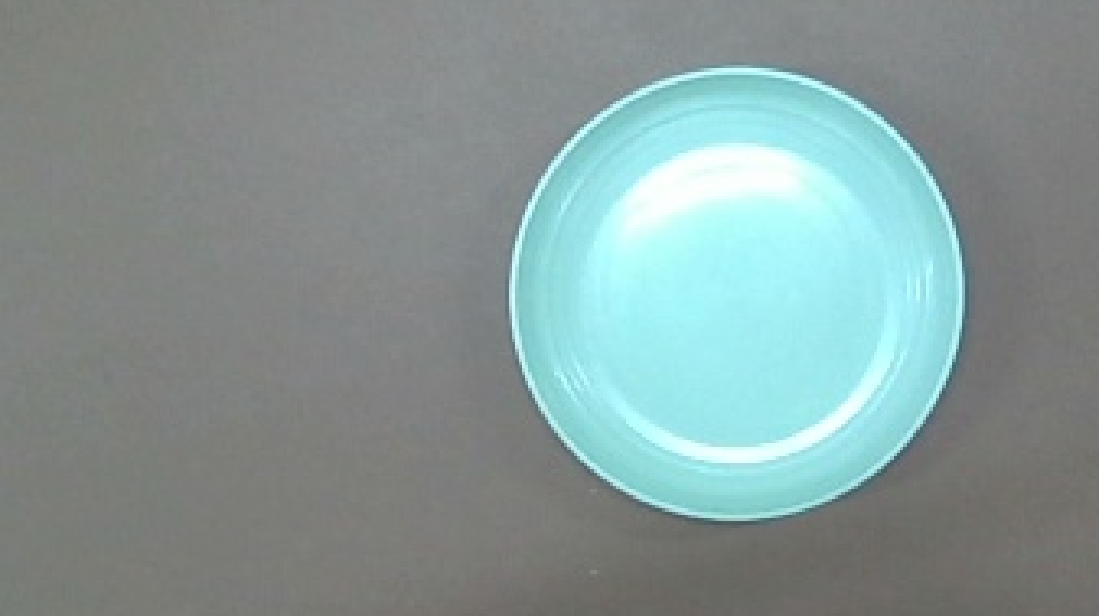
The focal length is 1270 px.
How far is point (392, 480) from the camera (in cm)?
58.3
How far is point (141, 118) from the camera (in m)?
0.569
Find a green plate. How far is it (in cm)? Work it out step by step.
Position in the image: (735, 288)
Opposite edges: (510, 294), (963, 294)
Size in the image = 963 - 510 = 453 px
True size ≈ 19.7 cm
Depth = focal length * true size / size in the image = 1270 * 19.7 / 453 = 55.2 cm
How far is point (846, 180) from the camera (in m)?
0.559
